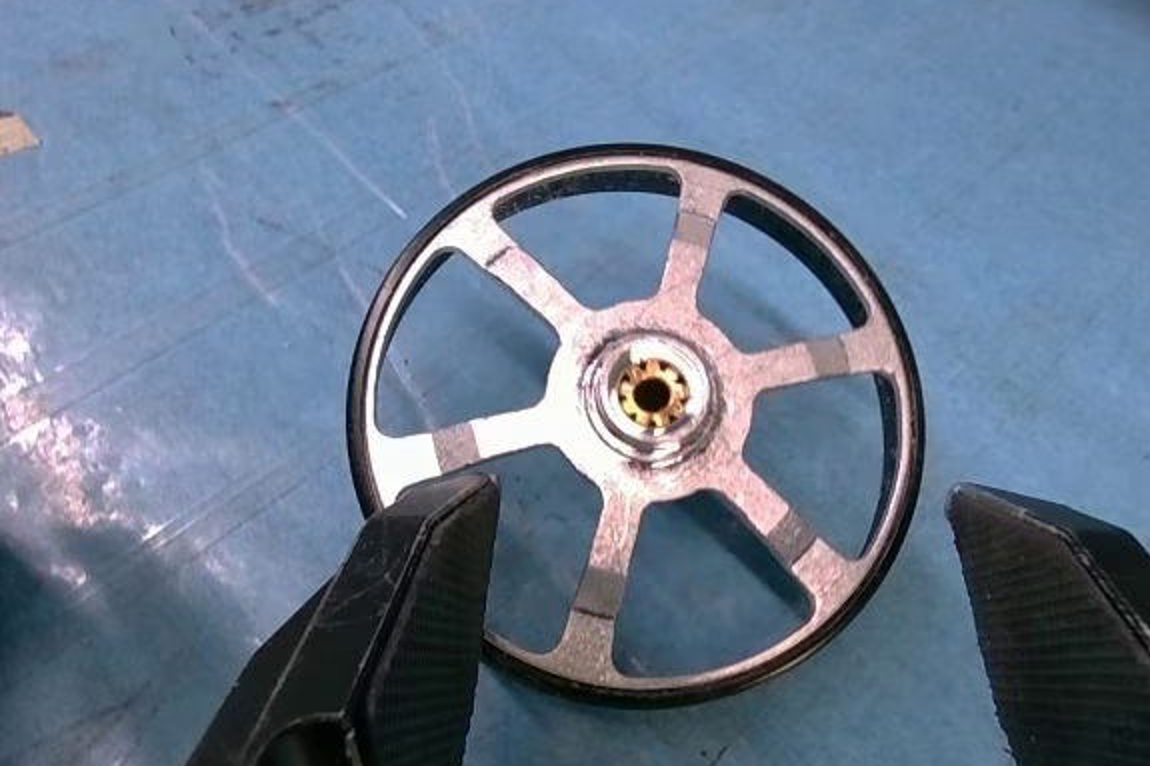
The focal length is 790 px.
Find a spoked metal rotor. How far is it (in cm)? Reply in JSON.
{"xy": [647, 405], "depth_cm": 11.5}
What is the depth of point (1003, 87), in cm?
21.1
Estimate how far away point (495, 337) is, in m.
0.151
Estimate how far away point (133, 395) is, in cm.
13.7
